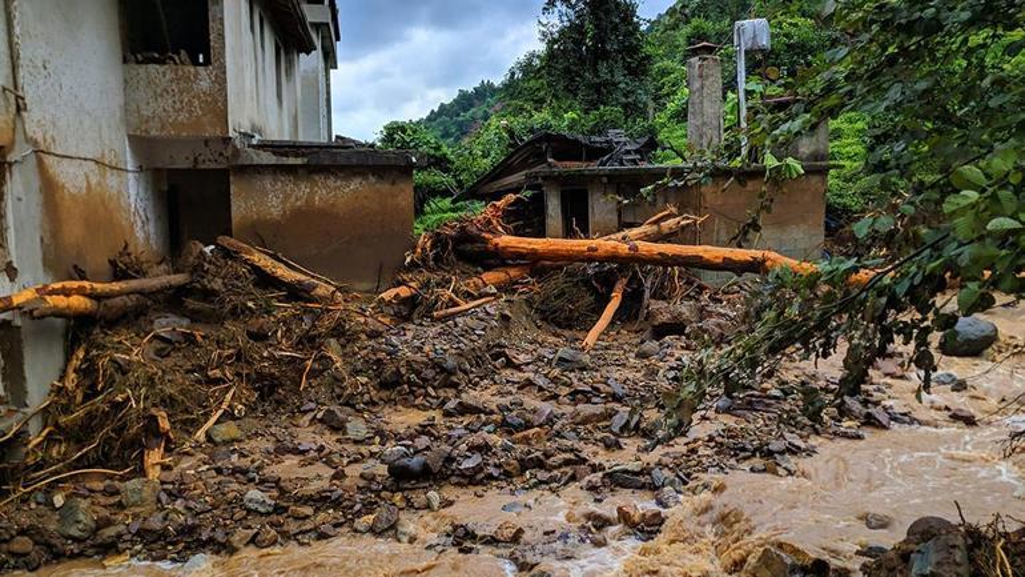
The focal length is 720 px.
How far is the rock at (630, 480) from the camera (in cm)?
557.8
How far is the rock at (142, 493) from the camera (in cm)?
523.2
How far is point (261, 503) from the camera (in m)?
5.21
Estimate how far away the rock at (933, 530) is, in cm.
364.9
